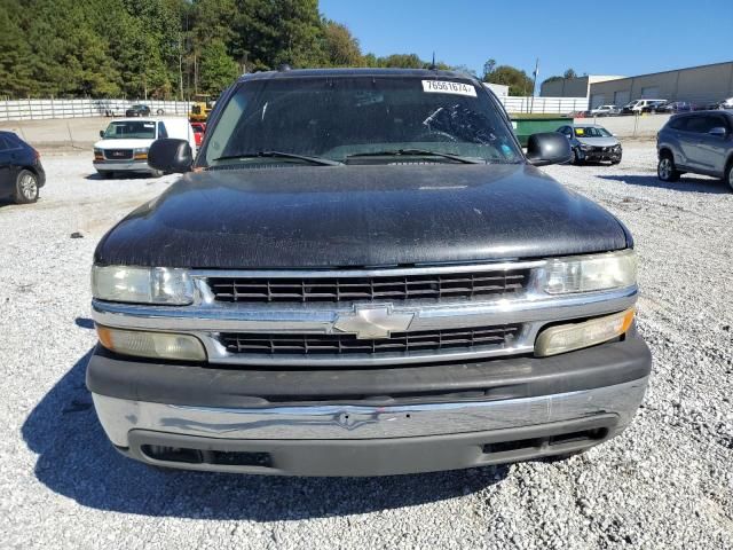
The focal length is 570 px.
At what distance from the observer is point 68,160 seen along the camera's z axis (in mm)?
23203

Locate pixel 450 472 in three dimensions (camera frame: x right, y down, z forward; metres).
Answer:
(0.40, 0.94, 2.70)

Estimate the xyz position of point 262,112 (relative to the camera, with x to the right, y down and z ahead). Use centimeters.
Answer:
(-61, -96, 336)

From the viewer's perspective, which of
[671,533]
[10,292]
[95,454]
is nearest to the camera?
[671,533]

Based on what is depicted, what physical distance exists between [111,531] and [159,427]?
702mm

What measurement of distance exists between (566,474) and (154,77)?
271 ft

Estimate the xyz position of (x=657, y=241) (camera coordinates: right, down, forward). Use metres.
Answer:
(4.02, -0.47, 7.82)

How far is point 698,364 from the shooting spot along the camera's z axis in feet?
12.5

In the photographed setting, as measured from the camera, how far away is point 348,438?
194 cm

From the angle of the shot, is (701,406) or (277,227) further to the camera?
(701,406)

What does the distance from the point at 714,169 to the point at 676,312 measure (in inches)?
400

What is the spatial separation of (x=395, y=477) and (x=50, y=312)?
3.83 meters

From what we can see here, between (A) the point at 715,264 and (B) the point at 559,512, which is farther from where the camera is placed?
(A) the point at 715,264

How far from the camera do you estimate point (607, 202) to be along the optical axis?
11234 mm

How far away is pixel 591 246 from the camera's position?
2.08 m

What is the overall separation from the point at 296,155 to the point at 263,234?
3.90 ft

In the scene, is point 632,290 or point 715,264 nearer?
point 632,290

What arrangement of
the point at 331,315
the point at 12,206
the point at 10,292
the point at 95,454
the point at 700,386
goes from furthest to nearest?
1. the point at 12,206
2. the point at 10,292
3. the point at 700,386
4. the point at 95,454
5. the point at 331,315

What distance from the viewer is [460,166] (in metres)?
2.94

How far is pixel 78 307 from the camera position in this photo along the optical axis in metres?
5.16

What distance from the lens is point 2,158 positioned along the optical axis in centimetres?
1124

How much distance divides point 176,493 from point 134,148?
50.1ft

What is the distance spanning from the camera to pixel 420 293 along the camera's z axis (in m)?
1.95
